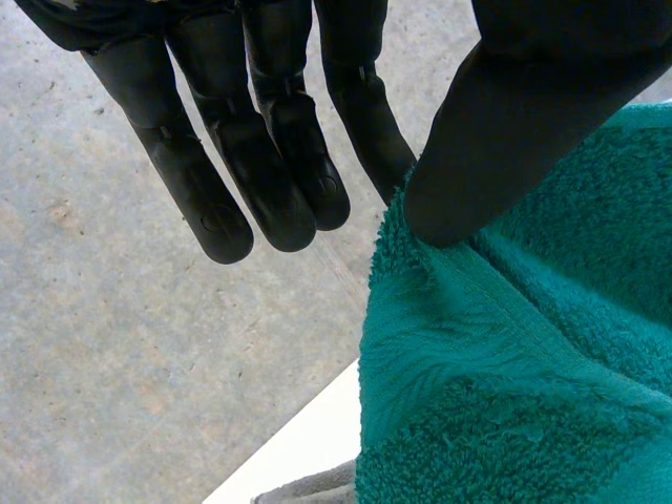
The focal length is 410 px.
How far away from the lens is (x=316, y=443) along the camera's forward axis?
49.4 cm

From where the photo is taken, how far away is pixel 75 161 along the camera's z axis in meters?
0.519

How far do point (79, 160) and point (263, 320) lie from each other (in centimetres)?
31.7

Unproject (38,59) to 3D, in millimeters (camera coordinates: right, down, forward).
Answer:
(-372, -245, 509)

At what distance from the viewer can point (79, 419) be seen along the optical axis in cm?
51.1

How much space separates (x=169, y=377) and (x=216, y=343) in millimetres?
73

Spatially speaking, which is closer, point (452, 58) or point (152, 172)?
point (152, 172)

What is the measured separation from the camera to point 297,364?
0.605m

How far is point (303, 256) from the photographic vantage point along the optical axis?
2.015 feet

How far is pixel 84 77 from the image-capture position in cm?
52.6

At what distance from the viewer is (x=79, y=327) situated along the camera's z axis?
0.514m

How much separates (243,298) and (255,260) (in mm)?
56

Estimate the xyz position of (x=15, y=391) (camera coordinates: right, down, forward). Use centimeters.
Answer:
(-38.6, 16.3, 49.0)

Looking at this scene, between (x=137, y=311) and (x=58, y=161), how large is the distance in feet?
0.697

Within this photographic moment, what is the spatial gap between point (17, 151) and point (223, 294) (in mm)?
304

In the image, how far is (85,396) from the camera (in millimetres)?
514

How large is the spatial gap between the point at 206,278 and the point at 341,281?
0.198 meters

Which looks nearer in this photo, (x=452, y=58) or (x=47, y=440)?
(x=47, y=440)

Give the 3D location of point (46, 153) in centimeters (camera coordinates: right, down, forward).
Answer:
(-36.2, -12.7, 50.9)

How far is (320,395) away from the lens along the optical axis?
0.604m

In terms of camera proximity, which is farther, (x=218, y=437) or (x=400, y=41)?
(x=400, y=41)
